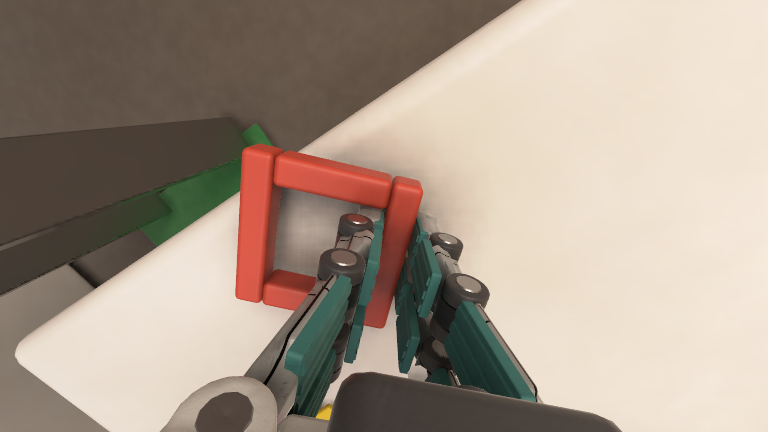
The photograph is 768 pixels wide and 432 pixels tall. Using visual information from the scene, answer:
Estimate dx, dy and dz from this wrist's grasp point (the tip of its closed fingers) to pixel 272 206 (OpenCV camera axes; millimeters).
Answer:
(-58, -28, -1)

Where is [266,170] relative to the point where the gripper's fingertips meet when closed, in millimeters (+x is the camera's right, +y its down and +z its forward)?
(-56, -44, -12)

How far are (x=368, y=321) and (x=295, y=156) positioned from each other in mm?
95

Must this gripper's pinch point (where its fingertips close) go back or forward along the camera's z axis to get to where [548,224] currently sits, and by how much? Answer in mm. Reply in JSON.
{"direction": "forward", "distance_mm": 23}

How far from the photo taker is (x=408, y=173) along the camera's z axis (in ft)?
0.538

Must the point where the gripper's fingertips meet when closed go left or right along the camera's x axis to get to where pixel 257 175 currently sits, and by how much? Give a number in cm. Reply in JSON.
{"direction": "left", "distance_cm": 6.1}

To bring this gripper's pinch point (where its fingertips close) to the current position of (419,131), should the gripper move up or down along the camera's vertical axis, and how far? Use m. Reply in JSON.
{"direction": "up", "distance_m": 0.068}

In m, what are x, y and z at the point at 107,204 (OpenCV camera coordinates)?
(-0.430, -0.018, 0.463)

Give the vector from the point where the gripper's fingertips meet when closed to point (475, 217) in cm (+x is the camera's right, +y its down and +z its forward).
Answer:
(5.0, -2.3, 2.3)

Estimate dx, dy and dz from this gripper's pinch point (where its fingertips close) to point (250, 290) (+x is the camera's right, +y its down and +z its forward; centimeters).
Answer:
(-7.5, 1.6, 1.2)

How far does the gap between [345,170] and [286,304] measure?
8.2cm

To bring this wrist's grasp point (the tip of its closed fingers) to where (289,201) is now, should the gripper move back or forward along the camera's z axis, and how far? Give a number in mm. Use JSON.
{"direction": "forward", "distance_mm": 25}

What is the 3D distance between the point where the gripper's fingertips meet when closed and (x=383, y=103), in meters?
0.083

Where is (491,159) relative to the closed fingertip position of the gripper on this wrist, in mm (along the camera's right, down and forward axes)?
(55, -54, 11)

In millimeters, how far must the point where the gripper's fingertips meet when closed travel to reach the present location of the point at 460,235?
52

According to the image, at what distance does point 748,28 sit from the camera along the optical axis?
0.133 m

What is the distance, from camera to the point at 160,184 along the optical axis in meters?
0.567

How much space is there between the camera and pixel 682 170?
0.157 meters

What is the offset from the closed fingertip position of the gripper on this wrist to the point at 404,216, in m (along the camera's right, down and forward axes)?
(0.007, -0.024, -0.007)

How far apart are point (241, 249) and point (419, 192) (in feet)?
0.308
